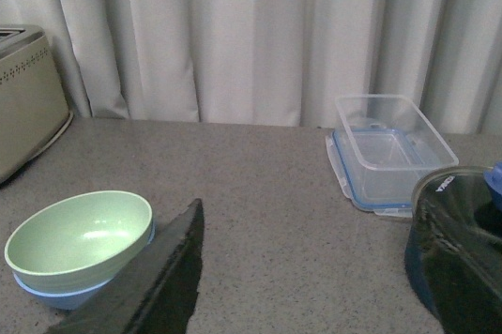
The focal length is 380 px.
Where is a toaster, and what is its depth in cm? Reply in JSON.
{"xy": [20, 109], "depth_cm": 55.6}
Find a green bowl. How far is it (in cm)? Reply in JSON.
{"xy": [76, 243], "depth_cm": 42.0}
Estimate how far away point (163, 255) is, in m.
0.079
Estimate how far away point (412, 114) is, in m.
0.621
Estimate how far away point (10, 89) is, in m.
0.535
